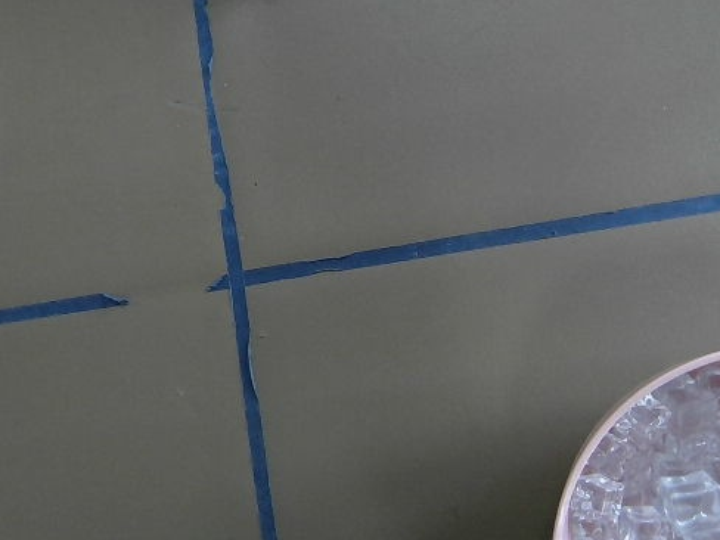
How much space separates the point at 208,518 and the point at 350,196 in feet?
0.72

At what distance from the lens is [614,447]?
339 millimetres

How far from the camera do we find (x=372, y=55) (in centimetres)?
41.8

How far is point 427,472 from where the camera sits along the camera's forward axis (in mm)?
412

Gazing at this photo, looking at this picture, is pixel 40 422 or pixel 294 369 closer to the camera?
pixel 294 369

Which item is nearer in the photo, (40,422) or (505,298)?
(505,298)

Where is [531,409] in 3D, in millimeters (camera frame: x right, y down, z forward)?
(101, 82, 401)

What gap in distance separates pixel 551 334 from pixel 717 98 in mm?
166

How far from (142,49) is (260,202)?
0.13m

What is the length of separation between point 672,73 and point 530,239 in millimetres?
126

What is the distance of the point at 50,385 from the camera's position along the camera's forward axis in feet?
1.50

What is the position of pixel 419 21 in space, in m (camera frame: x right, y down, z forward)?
(0.037, -0.153, 0.413)

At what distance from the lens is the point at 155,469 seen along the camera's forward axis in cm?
44.3

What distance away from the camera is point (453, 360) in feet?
1.34

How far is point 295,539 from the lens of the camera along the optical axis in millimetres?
427

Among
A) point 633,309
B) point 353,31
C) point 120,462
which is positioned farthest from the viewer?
point 120,462

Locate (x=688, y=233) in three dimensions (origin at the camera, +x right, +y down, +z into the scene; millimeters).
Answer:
(188, -21, 385)

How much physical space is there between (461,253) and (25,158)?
29.6 cm

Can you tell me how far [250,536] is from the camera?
0.43m

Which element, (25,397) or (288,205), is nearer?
(288,205)

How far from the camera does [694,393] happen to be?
1.090 ft

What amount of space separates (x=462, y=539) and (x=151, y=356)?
22.3 centimetres

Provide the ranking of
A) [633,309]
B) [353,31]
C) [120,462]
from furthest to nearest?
1. [120,462]
2. [353,31]
3. [633,309]
